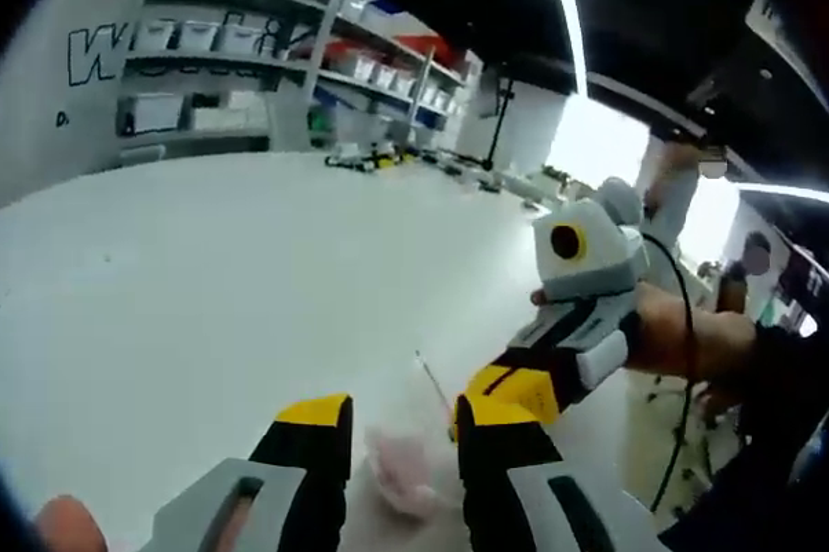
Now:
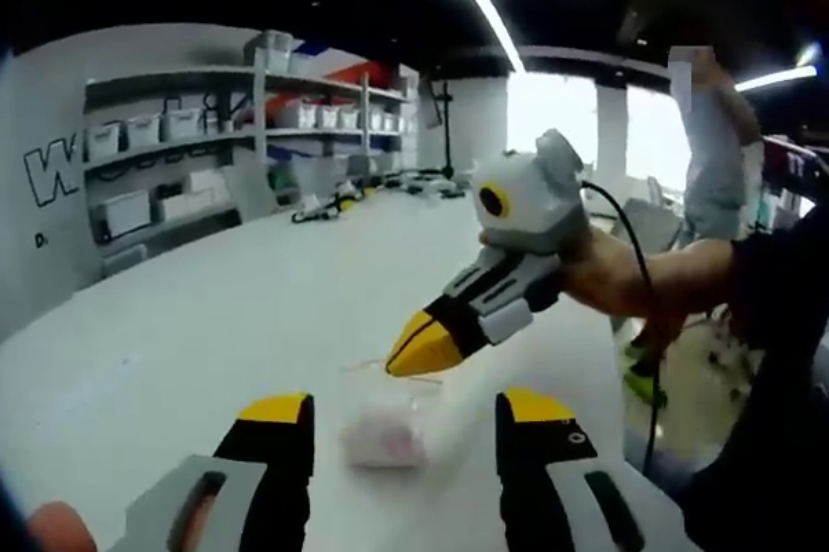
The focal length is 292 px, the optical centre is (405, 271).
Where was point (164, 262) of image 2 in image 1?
[181, 167]
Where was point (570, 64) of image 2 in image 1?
[632, 105]
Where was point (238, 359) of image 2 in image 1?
[239, 294]
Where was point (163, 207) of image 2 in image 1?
[194, 115]
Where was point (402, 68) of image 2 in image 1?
[469, 53]
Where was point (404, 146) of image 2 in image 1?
[447, 127]
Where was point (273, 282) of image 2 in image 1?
[294, 219]
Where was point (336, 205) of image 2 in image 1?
[374, 161]
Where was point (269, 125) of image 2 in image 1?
[323, 66]
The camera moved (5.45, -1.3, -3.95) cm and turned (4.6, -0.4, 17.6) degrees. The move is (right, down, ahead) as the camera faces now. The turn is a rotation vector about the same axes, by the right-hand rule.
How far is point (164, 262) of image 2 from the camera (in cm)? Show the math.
Match in image 1: (181, 167)
Lens distortion: too large to triangulate
Estimated depth ≈ 68.7 cm
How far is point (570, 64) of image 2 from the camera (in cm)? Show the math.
Match in image 1: (632, 105)
Lens distortion: too large to triangulate
Estimated depth ≈ 338.3 cm
